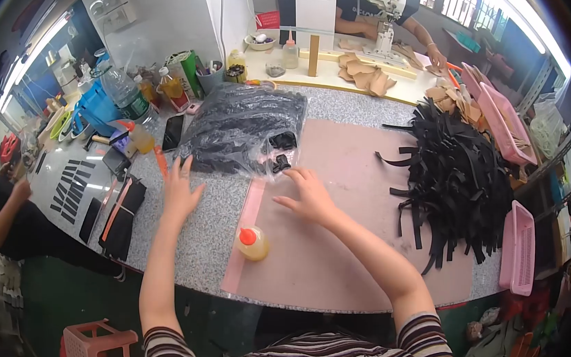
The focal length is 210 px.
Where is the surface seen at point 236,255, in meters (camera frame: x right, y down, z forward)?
(-0.111, 0.173, 0.447)

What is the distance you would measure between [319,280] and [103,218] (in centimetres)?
69.6

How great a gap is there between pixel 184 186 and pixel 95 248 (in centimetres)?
41.9

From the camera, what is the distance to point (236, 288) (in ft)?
1.351

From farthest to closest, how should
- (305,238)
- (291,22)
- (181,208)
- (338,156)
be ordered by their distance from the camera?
(291,22) > (338,156) > (305,238) > (181,208)

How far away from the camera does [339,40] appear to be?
856mm

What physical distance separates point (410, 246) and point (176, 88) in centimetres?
84.3

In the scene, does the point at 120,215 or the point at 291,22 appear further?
the point at 291,22

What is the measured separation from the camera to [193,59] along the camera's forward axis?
1.946 feet

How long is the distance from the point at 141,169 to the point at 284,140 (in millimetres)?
461

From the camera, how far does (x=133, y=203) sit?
0.474 metres

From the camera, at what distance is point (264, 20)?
1.182 m

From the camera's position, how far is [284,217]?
0.490 metres

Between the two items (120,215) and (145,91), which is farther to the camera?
(145,91)

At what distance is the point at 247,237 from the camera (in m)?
0.360

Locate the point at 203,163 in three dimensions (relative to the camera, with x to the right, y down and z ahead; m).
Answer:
(-0.218, -0.042, 0.535)

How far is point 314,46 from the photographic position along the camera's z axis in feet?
2.020

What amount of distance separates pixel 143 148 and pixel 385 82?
36.07 inches

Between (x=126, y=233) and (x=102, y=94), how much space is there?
51.5cm

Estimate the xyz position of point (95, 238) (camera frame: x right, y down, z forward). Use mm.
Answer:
(-612, 183, 452)

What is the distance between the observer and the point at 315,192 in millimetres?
424

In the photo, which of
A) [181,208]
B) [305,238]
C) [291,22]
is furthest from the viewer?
[291,22]
